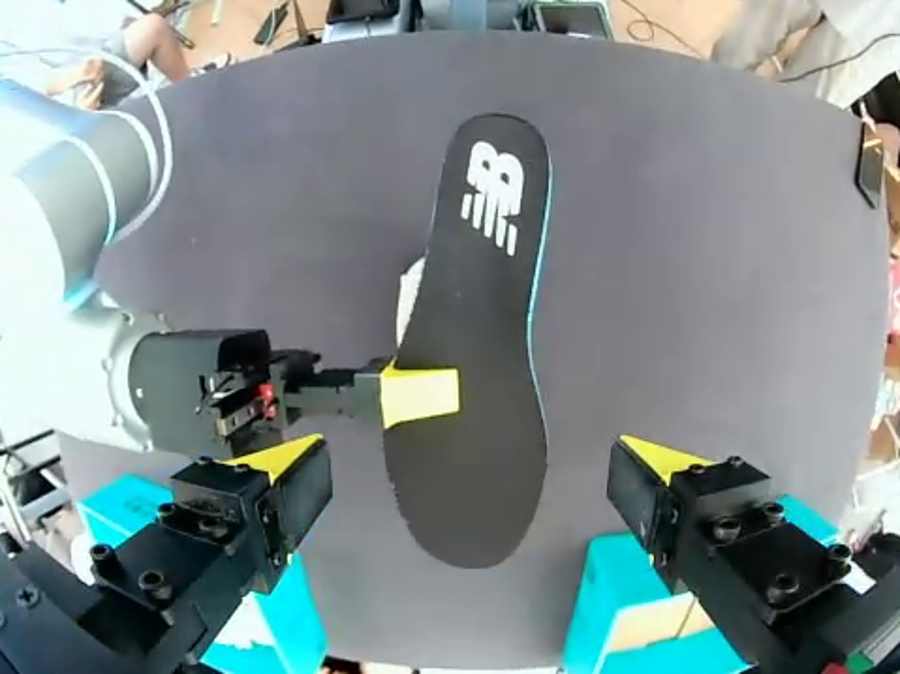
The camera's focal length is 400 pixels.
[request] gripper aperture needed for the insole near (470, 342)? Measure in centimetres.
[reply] Around 6.6 centimetres
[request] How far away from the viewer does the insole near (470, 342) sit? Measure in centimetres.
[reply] Around 19.6 centimetres
